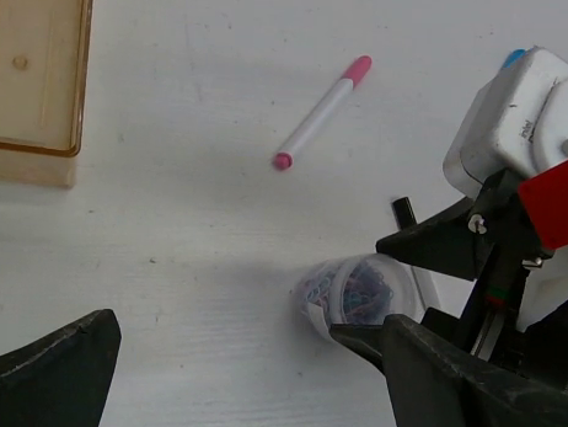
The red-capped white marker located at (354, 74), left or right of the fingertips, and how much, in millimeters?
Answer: 73 millimeters to the right
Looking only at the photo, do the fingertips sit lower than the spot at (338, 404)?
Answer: no
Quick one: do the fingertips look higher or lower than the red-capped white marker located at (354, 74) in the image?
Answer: lower
